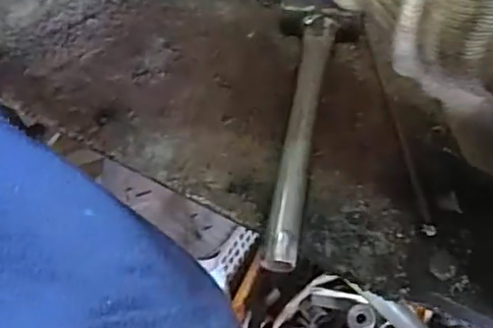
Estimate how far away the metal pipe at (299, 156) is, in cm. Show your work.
Edge pixels: (320, 11), (276, 272)
Real size ~ 20.1 cm
Size in the image = sqrt((320 - 276)**2 + (272 - 11)**2) = 265 px
Focal length ~ 590 px
Depth = focal length * real size / size in the image = 590 * 20.1 / 265 = 44.8 cm
